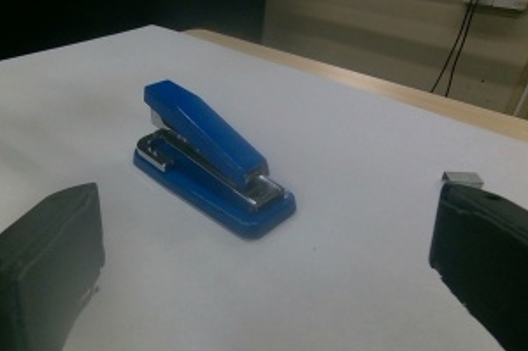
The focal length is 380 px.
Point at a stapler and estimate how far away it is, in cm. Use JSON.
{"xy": [193, 155], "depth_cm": 27.0}
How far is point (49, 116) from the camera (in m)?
0.370
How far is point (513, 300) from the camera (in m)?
0.070
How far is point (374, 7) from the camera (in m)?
1.336
